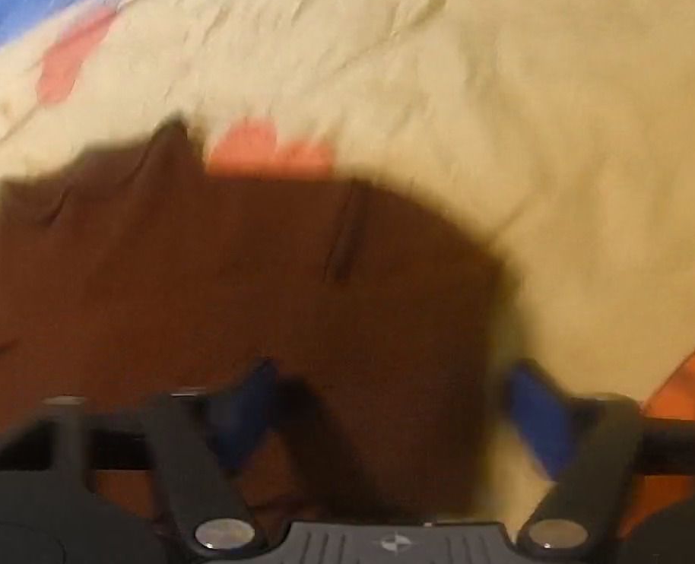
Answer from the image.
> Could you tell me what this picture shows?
A dark gripper with blue fingertips is over a piece of brown fabric lying on a cream sheet with red, orange and blue patches.
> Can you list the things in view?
brown cloth, patterned cream sheet, gripper with blue fingertips
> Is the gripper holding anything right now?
Nothing that can be seen
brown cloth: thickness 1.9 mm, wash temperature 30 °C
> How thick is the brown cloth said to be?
The brown cloth is listed as 1.9 mm thick.
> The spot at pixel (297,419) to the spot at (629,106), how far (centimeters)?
16.4 centimeters
